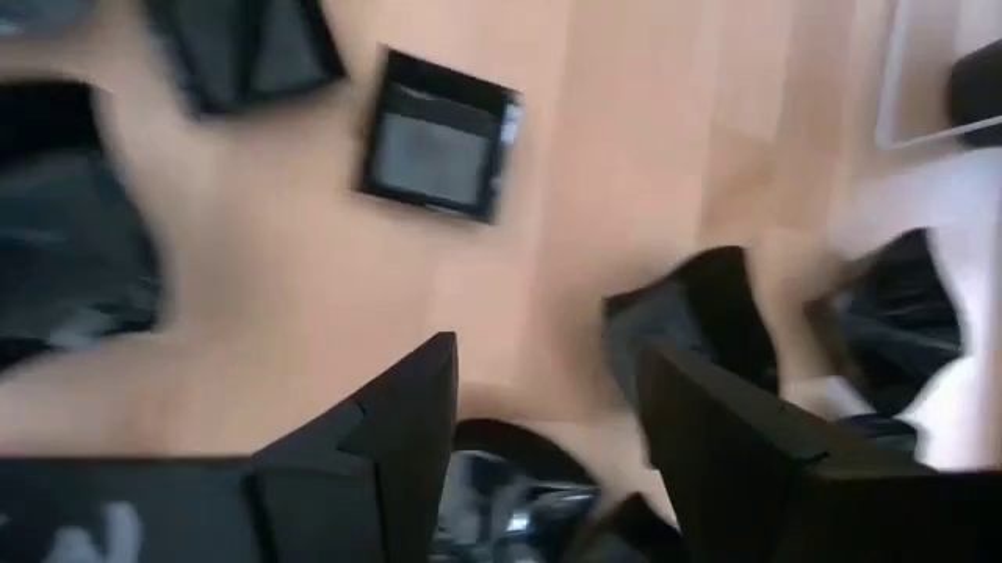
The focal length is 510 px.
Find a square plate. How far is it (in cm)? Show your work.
Position in the image: (440, 132)
Opposite edges: (372, 119), (507, 154)
Apparent size = √((507 - 372)² + (154 - 119)²) = 139 px
Real size ≈ 5.8 cm
Depth = focal length · real size / apparent size = 510 · 5.8 / 139 = 21.3 cm
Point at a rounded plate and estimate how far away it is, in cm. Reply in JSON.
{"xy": [509, 471], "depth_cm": 21.3}
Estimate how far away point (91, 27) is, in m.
0.18
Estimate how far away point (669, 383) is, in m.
0.09
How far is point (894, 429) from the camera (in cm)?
28.1
